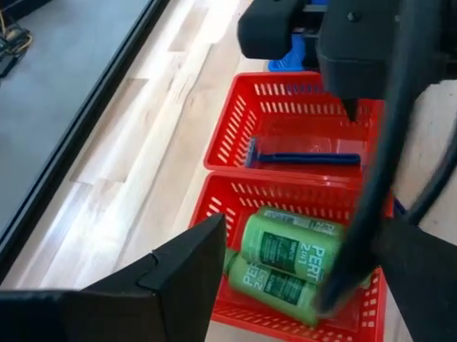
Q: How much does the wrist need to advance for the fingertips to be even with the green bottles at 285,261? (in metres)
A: 0.092 metres
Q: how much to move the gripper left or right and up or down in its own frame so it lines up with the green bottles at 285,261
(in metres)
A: left by 0.002 metres, then down by 0.081 metres
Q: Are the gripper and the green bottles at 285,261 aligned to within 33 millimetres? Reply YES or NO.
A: NO
